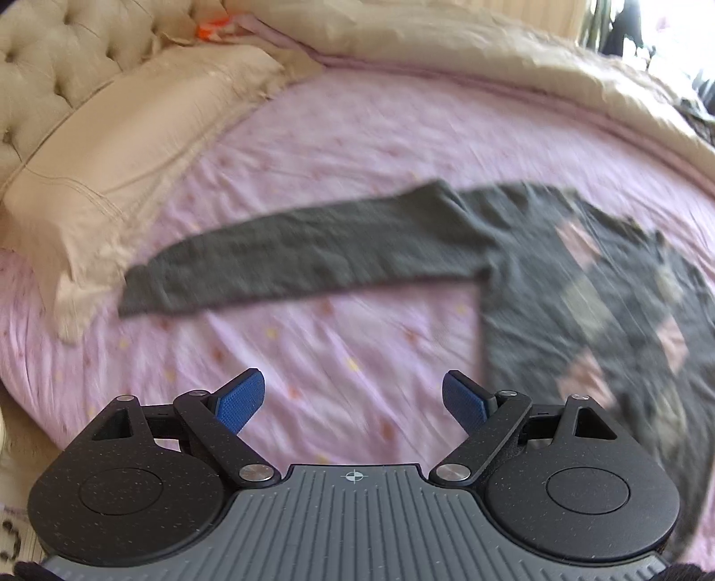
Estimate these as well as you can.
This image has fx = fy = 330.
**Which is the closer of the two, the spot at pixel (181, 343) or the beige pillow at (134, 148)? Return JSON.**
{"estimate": "spot at pixel (181, 343)"}

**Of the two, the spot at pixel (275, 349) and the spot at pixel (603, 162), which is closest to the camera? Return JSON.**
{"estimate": "spot at pixel (275, 349)"}

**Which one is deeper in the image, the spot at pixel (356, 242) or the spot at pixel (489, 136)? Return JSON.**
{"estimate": "spot at pixel (489, 136)"}

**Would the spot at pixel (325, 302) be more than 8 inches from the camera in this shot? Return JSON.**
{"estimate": true}

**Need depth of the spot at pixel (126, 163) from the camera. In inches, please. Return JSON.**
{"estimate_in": 15.5}

